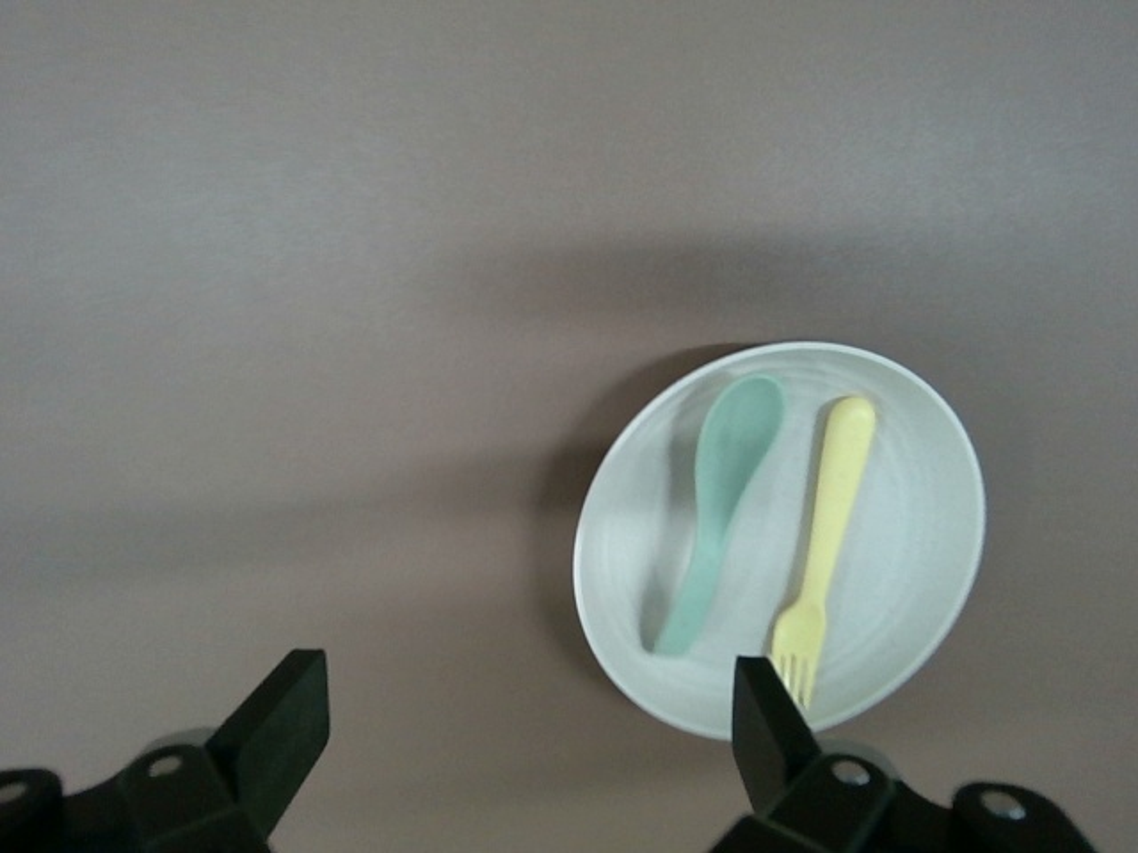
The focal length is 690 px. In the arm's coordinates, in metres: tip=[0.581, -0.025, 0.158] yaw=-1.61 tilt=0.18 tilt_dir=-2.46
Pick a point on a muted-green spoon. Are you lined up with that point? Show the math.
Muted-green spoon: at (744, 416)
Spot straight below the gripper: (509, 492)
Gap right in the picture ≈ 0.105 m
Gap up in the picture ≈ 0.035 m
Picture right, in the arm's axes = (cos(yaw), sin(yaw)) = (cos(-1.61), sin(-1.61)) = (-0.039, -0.999)
Picture up, in the arm's axes = (-sin(yaw), cos(yaw)) = (0.999, -0.039)
Move = gap right × picture right + gap up × picture up = 0.105 × (-0.039, -0.999) + 0.035 × (0.999, -0.039) = (0.031, -0.106) m
New position = tip + move = (0.581, -0.025) + (0.031, -0.106) = (0.612, -0.131) m
Distance to move = √(0.031² + (-0.106)²) = 0.110 m
Lined up (within 0.02 m)? 0.110 ≥ 0.02, so no
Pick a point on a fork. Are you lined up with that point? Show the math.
Fork: at (850, 422)
Spot straight below the gripper: (509, 492)
Gap right in the picture ≈ 0.159 m
Gap up in the picture ≈ 0.029 m
Picture right, in the arm's axes = (cos(yaw), sin(yaw)) = (cos(-1.61), sin(-1.61)) = (-0.039, -0.999)
Picture up, in the arm's axes = (-sin(yaw), cos(yaw)) = (0.999, -0.039)
Move = gap right × picture right + gap up × picture up = 0.159 × (-0.039, -0.999) + 0.029 × (0.999, -0.039) = (0.023, -0.160) m
New position = tip + move = (0.581, -0.025) + (0.023, -0.160) = (0.604, -0.185) m
Distance to move = √(0.023² + (-0.160)²) = 0.162 m
Lined up (within 0.02 m)? 0.162 ≥ 0.02, so no
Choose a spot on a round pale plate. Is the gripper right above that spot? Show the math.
Round pale plate: at (914, 541)
Spot straight below the gripper: (509, 492)
Gap right in the picture ≈ 0.204 m
Gap up in the picture ≈ -0.037 m
Picture right, in the arm's axes = (cos(yaw), sin(yaw)) = (cos(-1.61), sin(-1.61)) = (-0.039, -0.999)
Picture up, in the arm's axes = (-sin(yaw), cos(yaw)) = (0.999, -0.039)
Move = gap right × picture right + gap up × picture up = 0.204 × (-0.039, -0.999) + (-0.037) × (0.999, -0.039) = (-0.045, -0.202) m
New position = tip + move = (0.581, -0.025) + (-0.045, -0.202) = (0.536, -0.227) m
Distance to move = √((-0.045)² + (-0.202)²) = 0.207 m
Lined up (within 0.02 m)? 0.207 ≥ 0.02, so no
